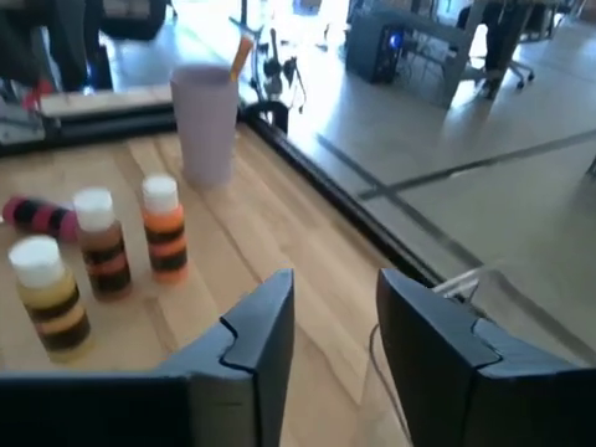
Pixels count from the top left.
**For a two-finger grasp, how wide is the purple cup?**
67 mm

**Find the depth of the brown bottle at (99,230).**
308 mm

**From the image, estimate how long the purple cup really is.**
146 mm

